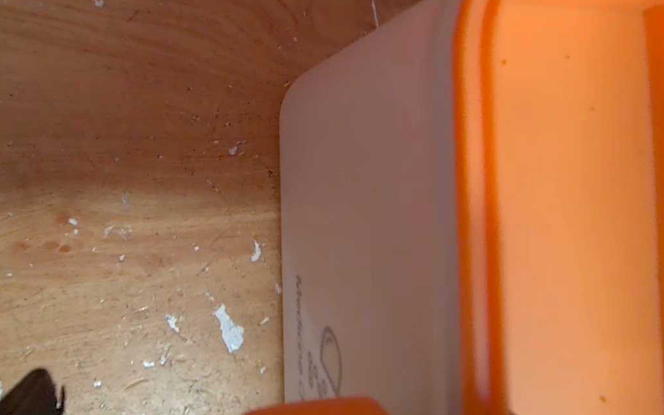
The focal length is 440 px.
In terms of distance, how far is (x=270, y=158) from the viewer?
0.194 metres

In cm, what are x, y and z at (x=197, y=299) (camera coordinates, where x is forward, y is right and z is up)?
(18.6, -5.8, -3.6)

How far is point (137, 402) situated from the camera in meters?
0.180

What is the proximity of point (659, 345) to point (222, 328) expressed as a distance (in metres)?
0.143

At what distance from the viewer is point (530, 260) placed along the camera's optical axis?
0.115m

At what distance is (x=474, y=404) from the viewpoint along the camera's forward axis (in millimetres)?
81

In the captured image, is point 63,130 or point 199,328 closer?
point 63,130

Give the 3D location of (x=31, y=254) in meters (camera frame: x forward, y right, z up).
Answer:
(0.157, -0.118, -0.018)

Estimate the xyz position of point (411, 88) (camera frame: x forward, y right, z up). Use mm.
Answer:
(90, 15, 23)

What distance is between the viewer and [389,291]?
102 millimetres

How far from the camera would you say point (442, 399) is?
8.7cm

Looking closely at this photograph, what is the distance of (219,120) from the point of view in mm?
182

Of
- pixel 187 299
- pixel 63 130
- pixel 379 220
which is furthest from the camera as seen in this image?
pixel 187 299

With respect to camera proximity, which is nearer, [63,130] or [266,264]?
[63,130]

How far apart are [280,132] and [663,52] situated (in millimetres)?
125

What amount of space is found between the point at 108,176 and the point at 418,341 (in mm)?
134

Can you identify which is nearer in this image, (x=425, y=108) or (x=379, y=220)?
(x=425, y=108)

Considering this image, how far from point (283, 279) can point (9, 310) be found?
109mm

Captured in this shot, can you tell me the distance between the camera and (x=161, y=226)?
0.580ft

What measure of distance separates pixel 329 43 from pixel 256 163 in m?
0.063

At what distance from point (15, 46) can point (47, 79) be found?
17 millimetres

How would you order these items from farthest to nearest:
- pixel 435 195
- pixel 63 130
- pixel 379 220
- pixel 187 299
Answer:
pixel 187 299, pixel 63 130, pixel 379 220, pixel 435 195

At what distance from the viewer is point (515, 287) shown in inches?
4.47
